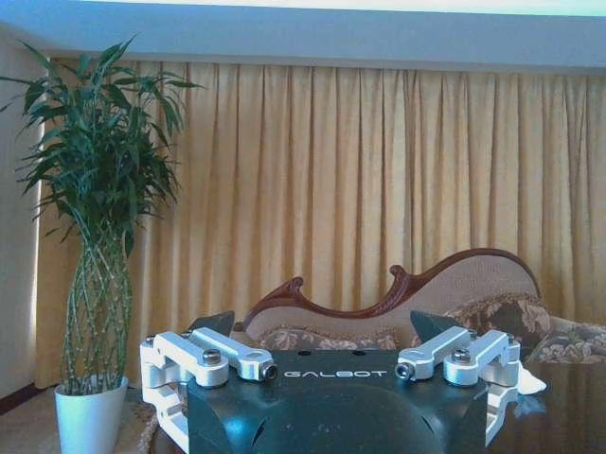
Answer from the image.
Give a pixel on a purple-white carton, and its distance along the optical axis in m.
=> This photo doesn't show any purple-white carton.
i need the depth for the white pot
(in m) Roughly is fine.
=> 1.8 meters
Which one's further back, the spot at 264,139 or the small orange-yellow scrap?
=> This photo doesn't show any small orange-yellow scrap.
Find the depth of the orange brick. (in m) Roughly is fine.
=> I can't answer that: there isn't an orange brick in the photo.
